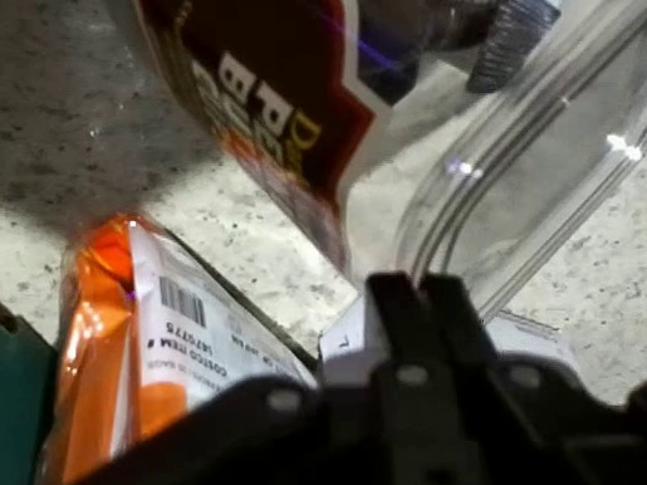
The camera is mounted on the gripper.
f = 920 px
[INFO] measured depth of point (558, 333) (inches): 20.2
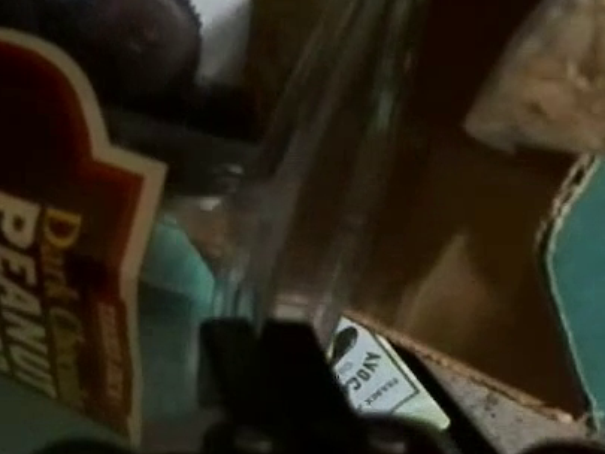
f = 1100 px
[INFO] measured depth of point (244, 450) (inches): 4.9
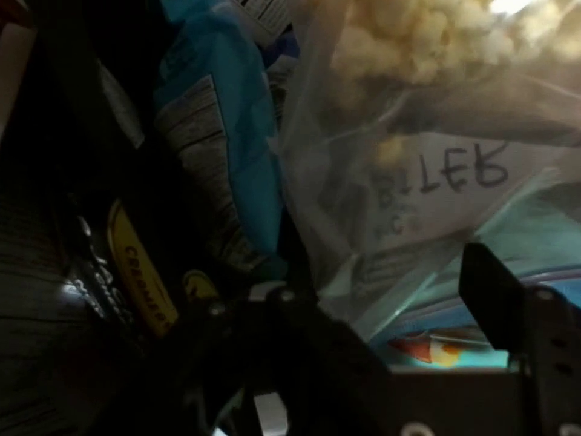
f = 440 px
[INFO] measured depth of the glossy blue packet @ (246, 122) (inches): 7.5
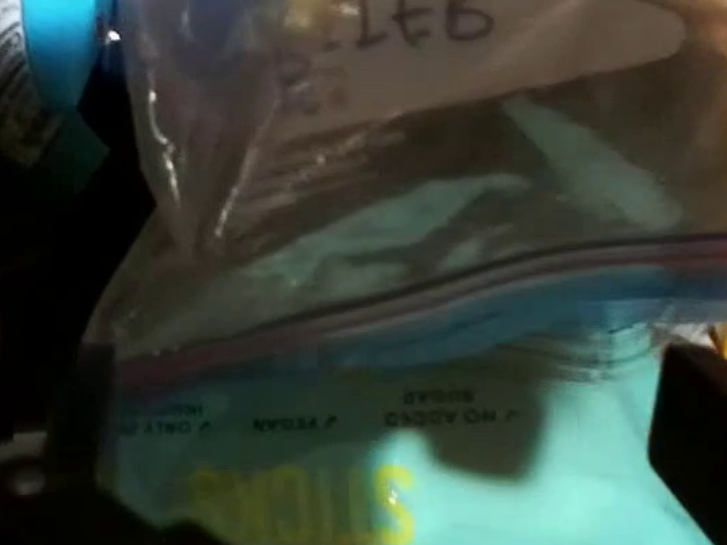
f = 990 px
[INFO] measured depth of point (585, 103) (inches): 10.0
